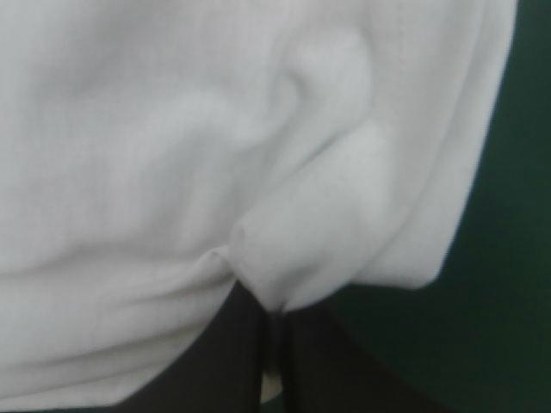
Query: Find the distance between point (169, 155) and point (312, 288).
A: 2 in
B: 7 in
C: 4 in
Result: A
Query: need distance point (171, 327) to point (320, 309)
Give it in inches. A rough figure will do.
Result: 2 in
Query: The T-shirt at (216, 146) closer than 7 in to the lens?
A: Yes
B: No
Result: A
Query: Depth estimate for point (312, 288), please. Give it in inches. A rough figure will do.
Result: 4 in
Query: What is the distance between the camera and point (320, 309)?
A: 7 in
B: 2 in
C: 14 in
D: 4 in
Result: D
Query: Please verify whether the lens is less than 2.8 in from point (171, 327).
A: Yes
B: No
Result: B
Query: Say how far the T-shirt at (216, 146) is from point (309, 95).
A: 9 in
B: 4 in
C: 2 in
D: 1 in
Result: D
